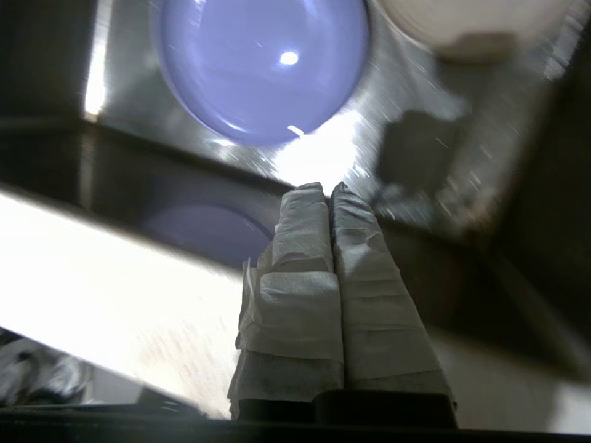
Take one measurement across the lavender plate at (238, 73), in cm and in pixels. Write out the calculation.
Physical span ≈ 18.8 cm
Edges: (164, 73), (361, 73)
Span in pixels = 361 − 164 = 197 px
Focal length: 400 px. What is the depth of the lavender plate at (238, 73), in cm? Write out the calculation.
Depth = focal length × physical span ÷ span in pixels = 400 × 18.8 ÷ 197 = 38.2 cm
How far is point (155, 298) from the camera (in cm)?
24.7
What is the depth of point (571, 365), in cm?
22.3
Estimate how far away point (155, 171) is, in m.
0.384
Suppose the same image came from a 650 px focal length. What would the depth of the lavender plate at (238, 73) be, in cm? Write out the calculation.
Depth = focal length × physical span ÷ span in pixels = 650 × 18.8 ÷ 197 = 62.0 cm
